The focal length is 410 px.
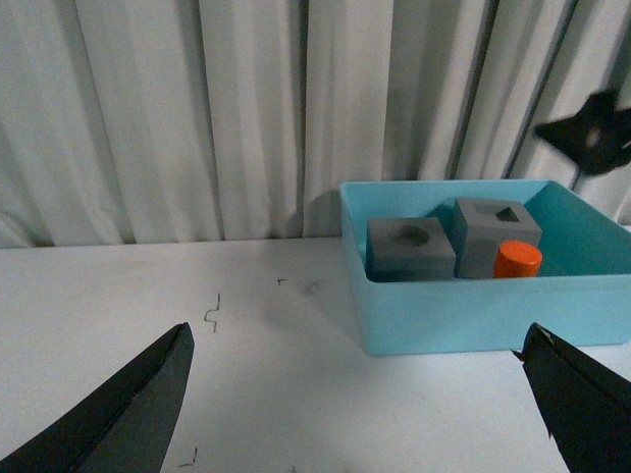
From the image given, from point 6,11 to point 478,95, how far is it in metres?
0.570

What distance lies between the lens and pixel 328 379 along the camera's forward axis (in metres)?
0.409

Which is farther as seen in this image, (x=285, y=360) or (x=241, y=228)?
(x=241, y=228)

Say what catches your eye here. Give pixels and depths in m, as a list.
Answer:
- tabletop (212, 314): 0.491 m

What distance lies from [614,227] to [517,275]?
15.2 cm

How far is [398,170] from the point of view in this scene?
60.4 cm

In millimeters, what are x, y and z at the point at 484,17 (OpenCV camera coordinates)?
(207, -267, 499)

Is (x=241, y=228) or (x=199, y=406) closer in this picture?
(x=199, y=406)

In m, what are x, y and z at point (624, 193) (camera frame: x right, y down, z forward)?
(0.495, -0.069, 0.651)

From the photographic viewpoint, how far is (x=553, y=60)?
53.9 centimetres

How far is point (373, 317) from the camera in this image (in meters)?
0.399

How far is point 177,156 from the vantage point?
0.550m

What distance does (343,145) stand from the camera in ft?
1.800

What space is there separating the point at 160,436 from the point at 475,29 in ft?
1.807

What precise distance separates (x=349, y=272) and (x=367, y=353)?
5.56 inches

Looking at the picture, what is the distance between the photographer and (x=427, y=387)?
399mm

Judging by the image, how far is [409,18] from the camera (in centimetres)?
48.9

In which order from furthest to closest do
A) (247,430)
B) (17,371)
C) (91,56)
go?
(91,56)
(17,371)
(247,430)
